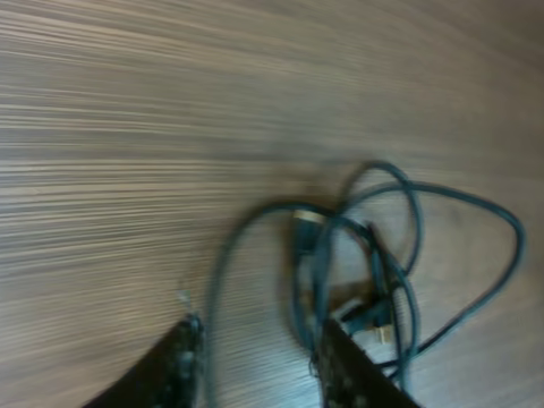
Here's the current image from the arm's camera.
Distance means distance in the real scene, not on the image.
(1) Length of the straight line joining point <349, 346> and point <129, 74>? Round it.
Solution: 17 cm.
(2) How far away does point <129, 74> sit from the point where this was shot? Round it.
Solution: 19 cm.
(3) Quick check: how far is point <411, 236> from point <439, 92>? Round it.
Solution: 13 cm.
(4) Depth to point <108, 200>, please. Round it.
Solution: 19 cm.
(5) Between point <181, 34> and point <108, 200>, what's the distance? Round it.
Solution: 10 cm.
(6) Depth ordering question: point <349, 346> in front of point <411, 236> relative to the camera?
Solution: Yes.
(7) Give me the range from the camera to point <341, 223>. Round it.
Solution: 26 cm.
